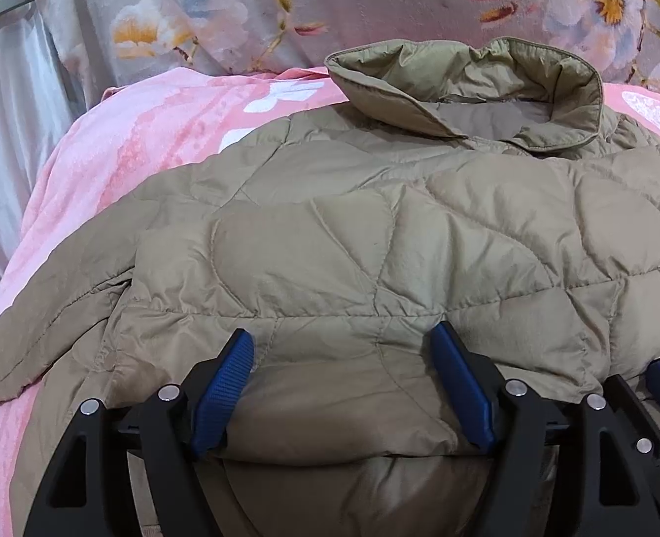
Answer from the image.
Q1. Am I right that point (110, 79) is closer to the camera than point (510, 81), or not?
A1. no

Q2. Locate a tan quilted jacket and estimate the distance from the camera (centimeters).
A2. (390, 225), 13.7 cm

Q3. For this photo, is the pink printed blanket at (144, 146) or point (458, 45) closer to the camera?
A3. point (458, 45)

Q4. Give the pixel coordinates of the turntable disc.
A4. no turntable disc in view

